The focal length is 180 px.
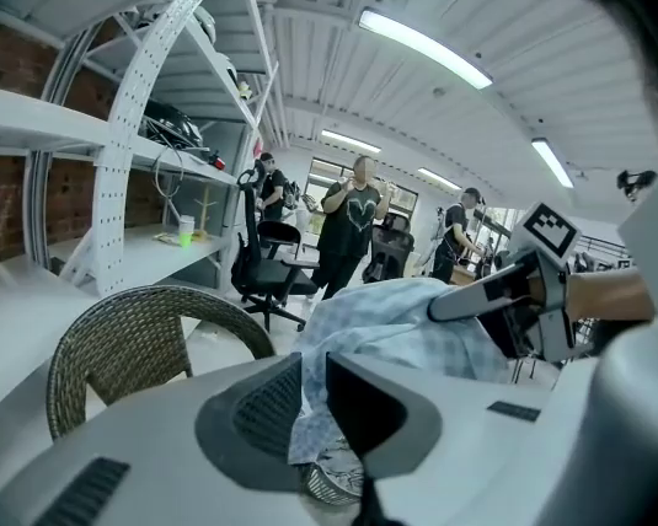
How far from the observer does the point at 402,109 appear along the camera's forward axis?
7.607 feet

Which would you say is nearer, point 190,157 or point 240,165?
point 190,157

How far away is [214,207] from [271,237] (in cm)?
55.9

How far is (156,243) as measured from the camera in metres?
0.715

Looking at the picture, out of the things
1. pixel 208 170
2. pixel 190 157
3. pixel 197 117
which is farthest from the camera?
pixel 197 117

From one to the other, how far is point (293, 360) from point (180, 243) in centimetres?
102.7

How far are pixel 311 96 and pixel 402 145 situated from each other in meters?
1.878

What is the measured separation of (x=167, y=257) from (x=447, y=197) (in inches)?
266.14

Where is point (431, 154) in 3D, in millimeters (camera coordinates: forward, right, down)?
(3244, 2099, -2182)

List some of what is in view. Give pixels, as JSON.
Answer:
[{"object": "cloth", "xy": [397, 327]}]

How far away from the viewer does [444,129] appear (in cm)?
242.9

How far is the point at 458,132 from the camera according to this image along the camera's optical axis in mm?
2332

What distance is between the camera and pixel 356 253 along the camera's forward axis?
1.632 meters

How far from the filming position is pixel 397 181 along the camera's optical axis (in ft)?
16.049

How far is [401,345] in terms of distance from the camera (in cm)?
15.0

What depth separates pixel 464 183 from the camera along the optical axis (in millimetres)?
3804

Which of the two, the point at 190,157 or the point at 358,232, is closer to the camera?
the point at 190,157

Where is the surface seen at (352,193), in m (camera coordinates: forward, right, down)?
(1.513, 0.202, -0.585)
